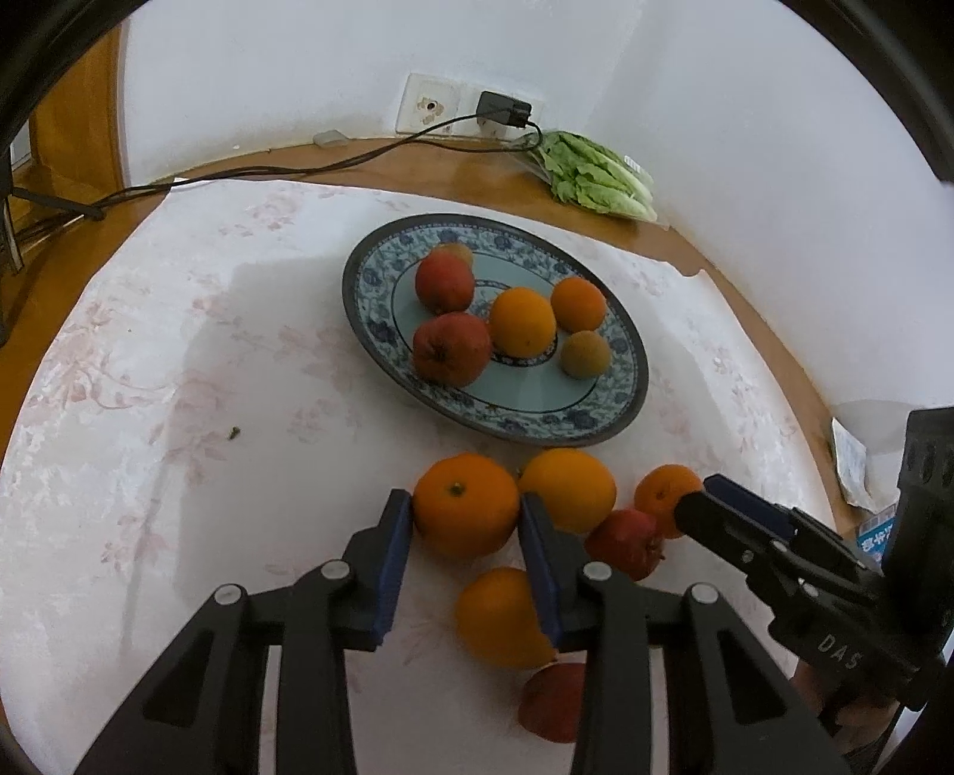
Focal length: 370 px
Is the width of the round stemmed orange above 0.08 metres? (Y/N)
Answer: N.
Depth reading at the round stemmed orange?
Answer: 0.107 metres.
